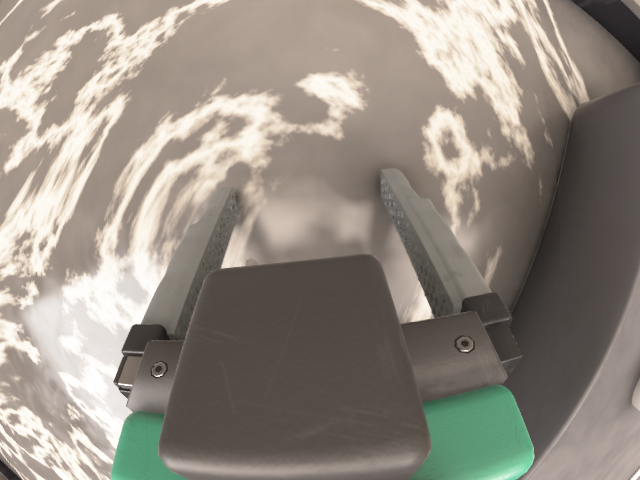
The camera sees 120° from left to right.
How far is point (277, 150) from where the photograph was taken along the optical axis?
0.170 metres

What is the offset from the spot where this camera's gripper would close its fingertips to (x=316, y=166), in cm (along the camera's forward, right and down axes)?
(0.4, 0.5, -1.5)

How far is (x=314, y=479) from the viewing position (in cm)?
2.5

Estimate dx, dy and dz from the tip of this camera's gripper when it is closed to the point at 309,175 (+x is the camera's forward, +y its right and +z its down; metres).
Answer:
(0.005, 0.001, -0.009)

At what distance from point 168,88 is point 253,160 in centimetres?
8.1

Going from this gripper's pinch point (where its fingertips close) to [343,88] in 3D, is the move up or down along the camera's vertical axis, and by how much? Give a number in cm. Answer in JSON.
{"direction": "up", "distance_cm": 6.3}

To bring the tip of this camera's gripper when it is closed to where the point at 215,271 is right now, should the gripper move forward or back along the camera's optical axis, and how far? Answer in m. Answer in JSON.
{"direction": "back", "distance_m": 0.115}

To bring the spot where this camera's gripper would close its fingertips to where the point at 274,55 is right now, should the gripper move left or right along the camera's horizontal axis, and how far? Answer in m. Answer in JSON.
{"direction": "left", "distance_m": 0.021}

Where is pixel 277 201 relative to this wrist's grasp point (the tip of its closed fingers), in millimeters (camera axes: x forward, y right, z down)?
(7, -18, 5)

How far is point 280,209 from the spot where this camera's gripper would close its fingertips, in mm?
20

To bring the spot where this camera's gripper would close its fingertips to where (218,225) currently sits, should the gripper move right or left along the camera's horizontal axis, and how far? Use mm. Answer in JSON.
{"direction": "left", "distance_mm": 39}

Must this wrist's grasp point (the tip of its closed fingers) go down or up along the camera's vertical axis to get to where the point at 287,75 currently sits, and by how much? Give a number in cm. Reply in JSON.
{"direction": "up", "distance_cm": 7.2}

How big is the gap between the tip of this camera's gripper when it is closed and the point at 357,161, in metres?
0.033

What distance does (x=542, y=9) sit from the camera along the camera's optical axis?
0.154m

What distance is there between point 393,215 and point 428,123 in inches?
2.73

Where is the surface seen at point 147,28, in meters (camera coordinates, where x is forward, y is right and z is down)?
(0.162, -0.127, -0.156)

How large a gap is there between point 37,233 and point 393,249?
0.914ft

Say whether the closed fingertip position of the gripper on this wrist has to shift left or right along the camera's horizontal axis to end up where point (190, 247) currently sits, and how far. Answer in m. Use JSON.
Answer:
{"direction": "left", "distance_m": 0.045}

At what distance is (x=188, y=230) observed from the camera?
12.7 cm

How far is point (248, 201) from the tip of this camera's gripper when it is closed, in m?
0.036
